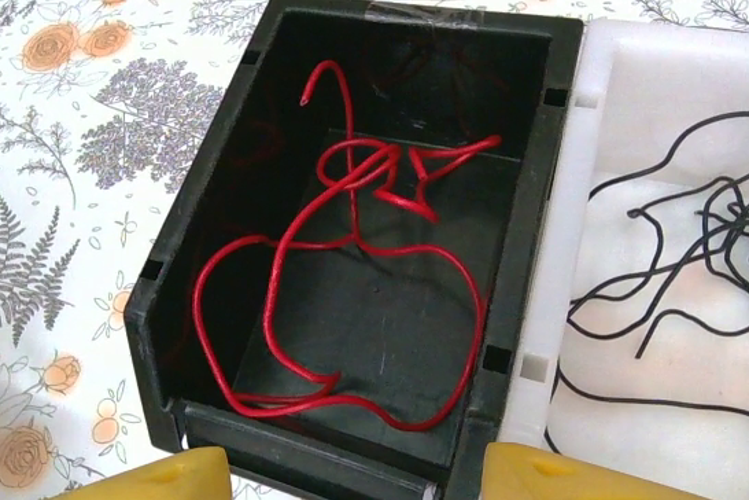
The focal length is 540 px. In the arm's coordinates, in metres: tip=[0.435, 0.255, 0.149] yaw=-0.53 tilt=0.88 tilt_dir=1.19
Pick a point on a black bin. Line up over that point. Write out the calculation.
Black bin: at (181, 335)
Going straight down, the gripper lands at: (403, 487)
Offset right in the image ≈ -0.074 m
Offset up in the image ≈ 0.052 m
Image right, in the arm's axes = (cos(yaw), sin(yaw)) = (cos(-0.53), sin(-0.53)) = (0.863, -0.506)
Image up, in the arm's axes = (-sin(yaw), cos(yaw)) = (0.506, 0.863)
Move = offset right * image right + offset up * image up = -0.074 * (0.863, -0.506) + 0.052 * (0.506, 0.863) = (-0.038, 0.082) m
Target = tip + move = (0.435, 0.255) + (-0.038, 0.082) = (0.397, 0.337) m
Length of the move = sqrt((-0.038)^2 + 0.082^2) = 0.090 m
Lined up to begin with (within 0.02 m)? 0.090 >= 0.02, so no
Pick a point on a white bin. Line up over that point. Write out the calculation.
White bin: at (620, 88)
Going straight down, the gripper lands at: (403, 487)
Offset right in the image ≈ 0.087 m
Offset up in the image ≈ 0.125 m
Image right, in the arm's axes = (cos(yaw), sin(yaw)) = (cos(-0.53), sin(-0.53)) = (0.863, -0.506)
Image up, in the arm's axes = (-sin(yaw), cos(yaw)) = (0.506, 0.863)
Move = offset right * image right + offset up * image up = 0.087 * (0.863, -0.506) + 0.125 * (0.506, 0.863) = (0.138, 0.064) m
Target = tip + move = (0.435, 0.255) + (0.138, 0.064) = (0.573, 0.319) m
Length of the move = sqrt(0.138^2 + 0.064^2) = 0.152 m
Lined up to begin with (within 0.02 m)? 0.152 >= 0.02, so no
